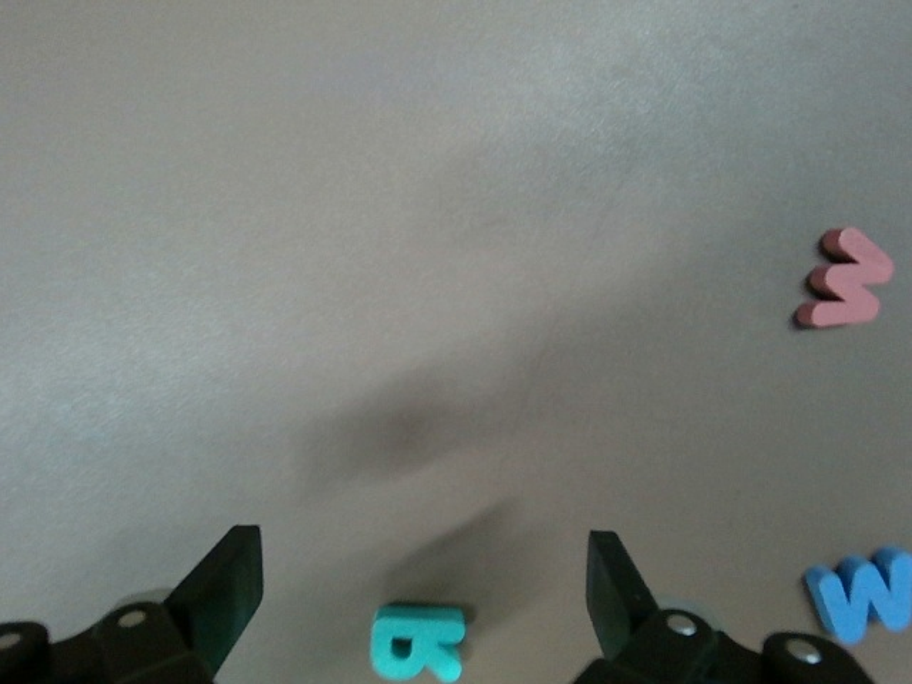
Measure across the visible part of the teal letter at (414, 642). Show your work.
Real span ≈ 3.4 cm
Opposite edges: (371, 640), (459, 645)
Span in pixels = √((459 − 371)² + (645 − 640)²) = 88 px
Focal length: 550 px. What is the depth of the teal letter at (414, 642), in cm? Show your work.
Depth = focal length × real span / span in pixels = 550 × 3.4 / 88 = 21.2 cm
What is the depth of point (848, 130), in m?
0.19
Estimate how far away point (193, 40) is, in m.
0.17
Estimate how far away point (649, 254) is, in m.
0.20
